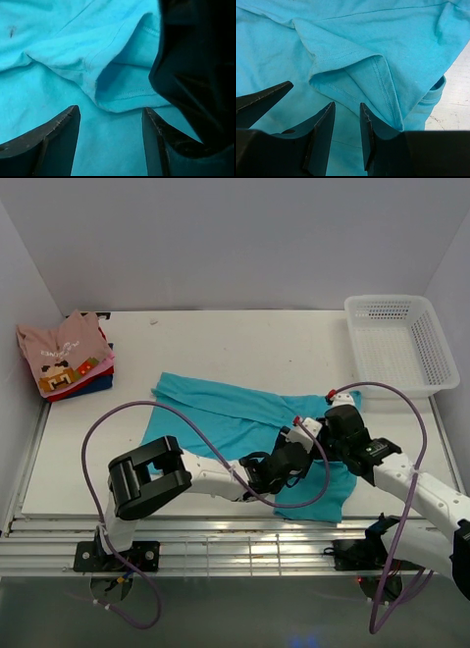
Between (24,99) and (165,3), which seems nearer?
(165,3)

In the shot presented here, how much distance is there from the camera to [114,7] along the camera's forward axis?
0.688 ft

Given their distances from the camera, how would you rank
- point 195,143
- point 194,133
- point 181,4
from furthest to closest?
point 194,133, point 195,143, point 181,4

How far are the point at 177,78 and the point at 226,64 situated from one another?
0.05 m

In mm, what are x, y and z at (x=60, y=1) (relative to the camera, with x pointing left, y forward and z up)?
(56, 210, 85)

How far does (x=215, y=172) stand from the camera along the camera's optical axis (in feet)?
0.14

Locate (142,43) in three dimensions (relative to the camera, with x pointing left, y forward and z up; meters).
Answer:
(-0.024, 0.198, 0.041)

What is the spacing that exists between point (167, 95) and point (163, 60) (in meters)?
0.03

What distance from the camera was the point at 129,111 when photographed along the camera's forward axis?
7.53 inches

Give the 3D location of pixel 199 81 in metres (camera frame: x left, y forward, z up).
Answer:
(-0.033, 0.087, 0.003)

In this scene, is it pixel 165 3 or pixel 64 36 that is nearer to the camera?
pixel 165 3

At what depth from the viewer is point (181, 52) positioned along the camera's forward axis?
0.09 m

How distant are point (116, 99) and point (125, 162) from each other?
0.05m

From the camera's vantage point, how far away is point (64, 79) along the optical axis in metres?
0.20

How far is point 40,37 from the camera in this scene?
0.665ft

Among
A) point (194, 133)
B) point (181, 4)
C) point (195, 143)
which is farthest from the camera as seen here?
point (194, 133)

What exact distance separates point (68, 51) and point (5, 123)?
0.273 ft

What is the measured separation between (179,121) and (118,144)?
0.06 meters

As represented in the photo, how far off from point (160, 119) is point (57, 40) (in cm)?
12.1

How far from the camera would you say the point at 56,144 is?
9.9 cm

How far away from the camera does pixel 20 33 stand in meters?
0.20

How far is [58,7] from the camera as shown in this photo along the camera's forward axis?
0.685ft

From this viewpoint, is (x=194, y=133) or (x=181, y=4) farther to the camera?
(x=194, y=133)
